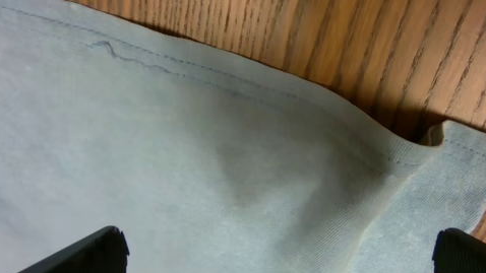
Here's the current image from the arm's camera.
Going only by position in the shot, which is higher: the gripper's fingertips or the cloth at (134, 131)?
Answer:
The cloth at (134, 131).
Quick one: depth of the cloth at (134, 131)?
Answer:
15.6 cm.
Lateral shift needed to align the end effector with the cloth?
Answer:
6.9 cm left.
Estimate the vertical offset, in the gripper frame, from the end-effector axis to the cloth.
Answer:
0.3 cm up.
